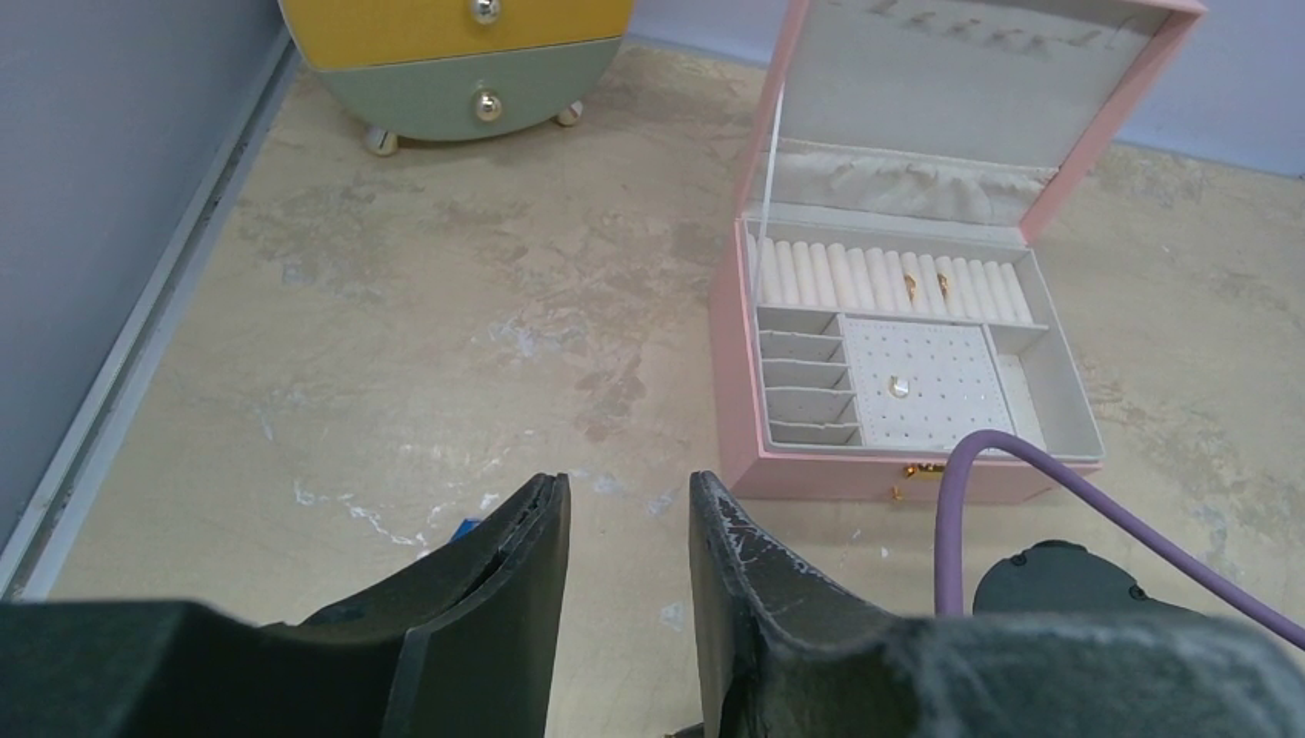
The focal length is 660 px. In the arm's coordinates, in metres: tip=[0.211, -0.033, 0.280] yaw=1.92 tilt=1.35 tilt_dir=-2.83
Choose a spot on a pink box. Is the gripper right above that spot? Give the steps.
Pink box: at (944, 108)
Where the gripper would land: (562, 644)
Error right in the image: about 0.208 m
Error up in the image: about 0.301 m
Image right, in the arm's axes = (cos(yaw), sin(yaw)) = (cos(1.92), sin(1.92)) = (-0.342, 0.940)
Image up, in the arm's axes = (-sin(yaw), cos(yaw)) = (-0.940, -0.342)
Move = error right * image right + error up * image up = 0.208 * (-0.342, 0.940) + 0.301 * (-0.940, -0.342) = (-0.354, 0.093) m
Goal = tip + move = (0.211, -0.033) + (-0.354, 0.093) = (-0.143, 0.060) m
Distance to move = sqrt((-0.354)^2 + 0.093^2) = 0.366 m
Lined up (within 0.02 m)? 0.366 >= 0.02, so no
